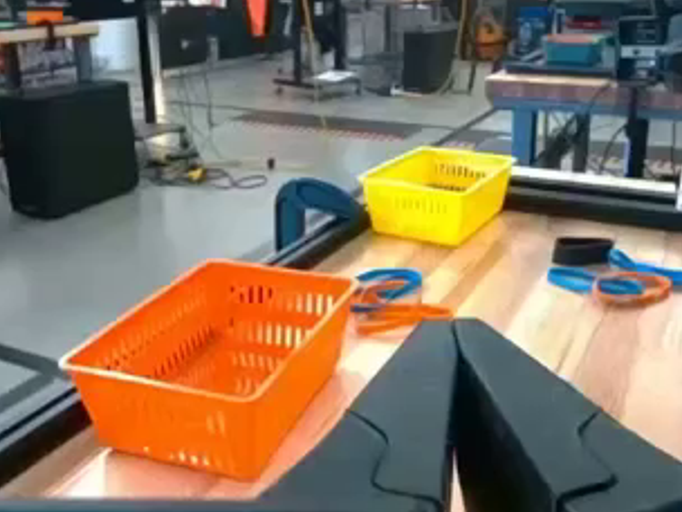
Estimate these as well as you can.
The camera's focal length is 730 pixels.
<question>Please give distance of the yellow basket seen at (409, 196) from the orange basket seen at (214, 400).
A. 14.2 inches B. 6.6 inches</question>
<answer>A</answer>
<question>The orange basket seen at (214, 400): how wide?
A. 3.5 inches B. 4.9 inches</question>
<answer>B</answer>
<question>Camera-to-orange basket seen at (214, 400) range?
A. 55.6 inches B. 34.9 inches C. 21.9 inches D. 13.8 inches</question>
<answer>D</answer>
